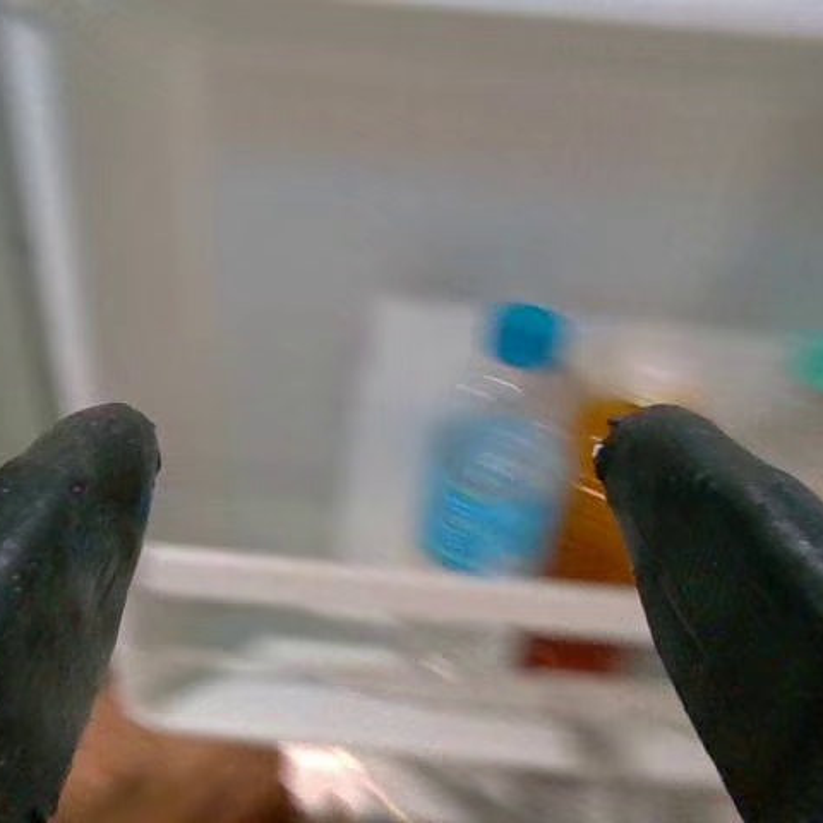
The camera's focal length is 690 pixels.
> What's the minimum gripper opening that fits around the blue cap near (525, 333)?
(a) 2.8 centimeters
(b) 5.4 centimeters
(a)
